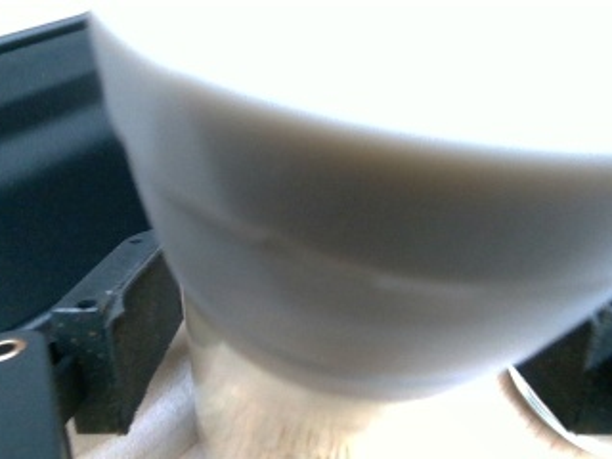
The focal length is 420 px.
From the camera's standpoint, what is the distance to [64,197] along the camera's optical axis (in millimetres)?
167

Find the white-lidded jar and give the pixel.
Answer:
(377, 238)

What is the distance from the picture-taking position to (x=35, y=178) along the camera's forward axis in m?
0.17

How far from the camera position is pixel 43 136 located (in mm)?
189

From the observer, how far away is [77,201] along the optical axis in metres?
0.17

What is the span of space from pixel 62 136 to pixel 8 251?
0.07 metres

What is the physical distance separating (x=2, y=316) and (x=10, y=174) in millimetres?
74

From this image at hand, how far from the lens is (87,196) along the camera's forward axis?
0.555 feet

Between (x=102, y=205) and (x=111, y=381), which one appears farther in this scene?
(x=102, y=205)

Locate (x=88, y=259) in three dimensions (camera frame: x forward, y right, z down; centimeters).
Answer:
(15.0, -8.1, 1.1)

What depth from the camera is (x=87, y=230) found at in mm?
159

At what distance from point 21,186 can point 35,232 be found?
0.092 ft

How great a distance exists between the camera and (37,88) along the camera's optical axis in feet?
0.69

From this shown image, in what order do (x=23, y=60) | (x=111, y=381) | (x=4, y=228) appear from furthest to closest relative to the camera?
(x=23, y=60)
(x=4, y=228)
(x=111, y=381)

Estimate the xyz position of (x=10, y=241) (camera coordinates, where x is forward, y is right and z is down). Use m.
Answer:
(0.151, -0.112, 0.005)

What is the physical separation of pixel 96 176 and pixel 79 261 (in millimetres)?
44

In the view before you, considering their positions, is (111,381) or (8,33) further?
(8,33)

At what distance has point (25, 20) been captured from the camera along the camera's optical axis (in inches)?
10.66
